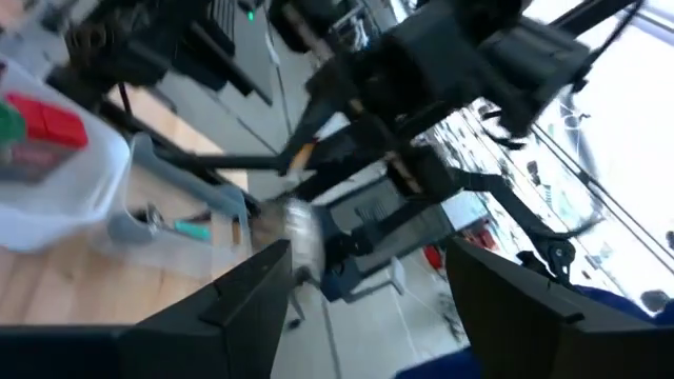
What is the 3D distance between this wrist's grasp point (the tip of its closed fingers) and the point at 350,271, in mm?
1813

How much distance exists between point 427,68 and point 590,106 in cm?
427.0

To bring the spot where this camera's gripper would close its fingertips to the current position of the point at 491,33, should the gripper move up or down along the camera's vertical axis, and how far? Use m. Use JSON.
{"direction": "up", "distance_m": 0.141}

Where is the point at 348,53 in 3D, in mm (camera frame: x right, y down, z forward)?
(6, -96, 234)

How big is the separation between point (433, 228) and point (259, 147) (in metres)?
1.744

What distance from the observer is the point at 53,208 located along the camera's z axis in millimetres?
367

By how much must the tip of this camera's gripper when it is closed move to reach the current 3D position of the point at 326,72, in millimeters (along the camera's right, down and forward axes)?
(-19, -100, 120)

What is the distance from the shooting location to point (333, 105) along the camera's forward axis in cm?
23.5

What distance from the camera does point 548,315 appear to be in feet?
0.201

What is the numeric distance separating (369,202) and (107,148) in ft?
5.434

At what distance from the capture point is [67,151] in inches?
13.54

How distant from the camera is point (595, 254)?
3.211m

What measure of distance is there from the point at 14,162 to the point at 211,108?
95.90 inches

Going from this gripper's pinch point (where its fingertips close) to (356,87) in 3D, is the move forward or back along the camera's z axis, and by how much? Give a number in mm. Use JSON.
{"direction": "forward", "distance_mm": 131}

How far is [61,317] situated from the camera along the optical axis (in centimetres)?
32.6

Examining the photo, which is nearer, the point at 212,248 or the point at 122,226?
the point at 122,226

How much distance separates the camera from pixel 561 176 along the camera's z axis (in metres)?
3.533

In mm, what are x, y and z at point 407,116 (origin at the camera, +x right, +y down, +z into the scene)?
(51, -58, 257)

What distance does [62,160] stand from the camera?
0.352 metres

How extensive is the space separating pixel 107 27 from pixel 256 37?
926 millimetres

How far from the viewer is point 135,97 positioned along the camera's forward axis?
0.581m

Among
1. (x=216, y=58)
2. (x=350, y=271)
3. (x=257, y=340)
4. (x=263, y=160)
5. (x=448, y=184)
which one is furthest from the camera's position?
(x=350, y=271)

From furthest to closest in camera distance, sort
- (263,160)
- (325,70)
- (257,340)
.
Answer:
(263,160) → (325,70) → (257,340)

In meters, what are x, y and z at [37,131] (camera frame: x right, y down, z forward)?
(-0.277, -0.057, 0.309)

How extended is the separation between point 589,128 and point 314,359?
3.491 meters

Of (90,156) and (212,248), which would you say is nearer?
(90,156)

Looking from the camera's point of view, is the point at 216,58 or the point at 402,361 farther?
the point at 402,361
